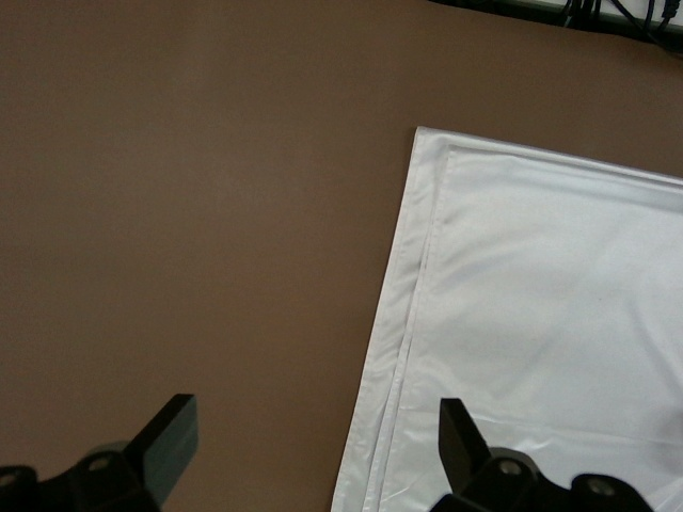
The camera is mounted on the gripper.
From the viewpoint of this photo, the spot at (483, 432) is 22 inches away.
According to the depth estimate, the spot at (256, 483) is 23 inches from the camera.
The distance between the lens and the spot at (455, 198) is 21 inches.
